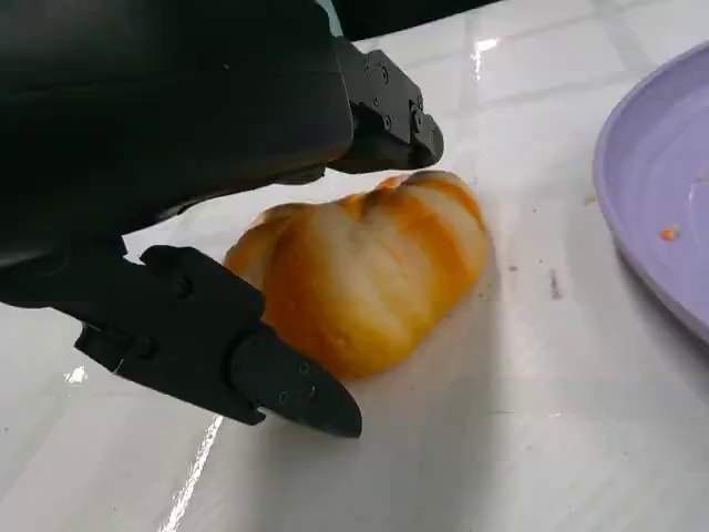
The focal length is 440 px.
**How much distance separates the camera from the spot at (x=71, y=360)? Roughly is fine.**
Somewhere near 22cm.

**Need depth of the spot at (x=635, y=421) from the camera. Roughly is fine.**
Looks like 11cm.

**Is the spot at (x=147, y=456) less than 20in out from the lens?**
Yes.

